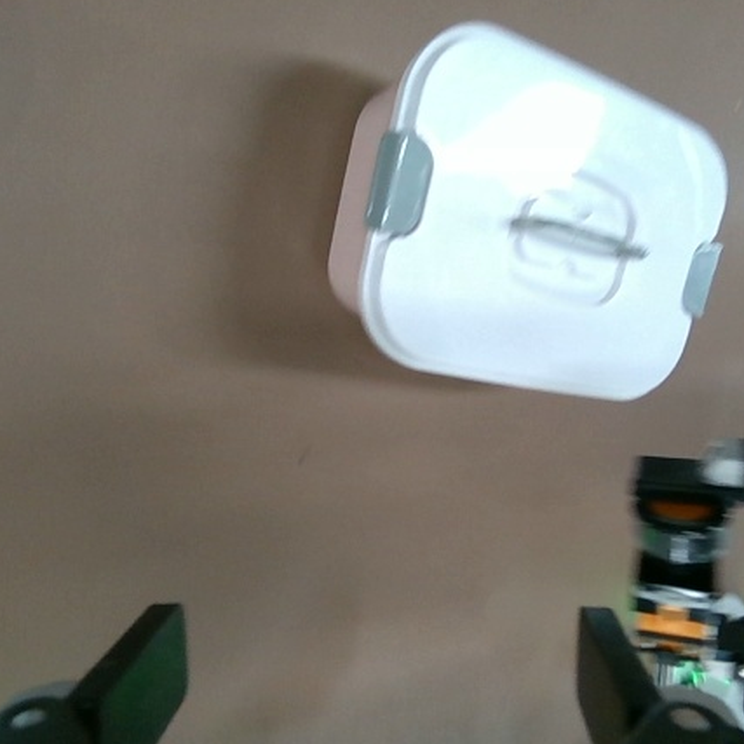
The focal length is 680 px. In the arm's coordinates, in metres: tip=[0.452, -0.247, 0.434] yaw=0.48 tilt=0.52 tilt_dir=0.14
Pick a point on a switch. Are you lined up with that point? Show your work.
Switch: at (680, 558)
Spot straight below the gripper: (148, 349)
Gap right in the image ≈ 0.139 m
Gap up in the image ≈ -0.028 m
Image right, in the arm's axes = (cos(yaw), sin(yaw)) = (cos(0.48), sin(0.48)) = (0.887, 0.462)
Image up, in the arm's axes = (-sin(yaw), cos(yaw)) = (-0.462, 0.887)
Move = gap right · image right + gap up · image up = 0.139 · (0.887, 0.462) + (-0.028) · (-0.462, 0.887) = (0.136, 0.039) m
New position = tip + move = (0.452, -0.247) + (0.136, 0.039) = (0.588, -0.208) m
Distance to move = √(0.136² + 0.039²) = 0.141 m
Lined up (within 0.02 m)? 0.141 ≥ 0.02, so no
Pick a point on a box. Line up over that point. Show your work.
Box: at (532, 244)
Spot straight below the gripper: (148, 349)
Gap right in the image ≈ 0.258 m
Gap up in the image ≈ 0.078 m
Image right, in the arm's axes = (cos(yaw), sin(yaw)) = (cos(0.48), sin(0.48)) = (0.887, 0.462)
Image up, in the arm's axes = (-sin(yaw), cos(yaw)) = (-0.462, 0.887)
Move = gap right · image right + gap up · image up = 0.258 · (0.887, 0.462) + 0.078 · (-0.462, 0.887) = (0.193, 0.188) m
New position = tip + move = (0.452, -0.247) + (0.193, 0.188) = (0.645, -0.059) m
Distance to move = √(0.193² + 0.188²) = 0.269 m
Lined up to begin with (within 0.02 m)? 0.269 ≥ 0.02, so no
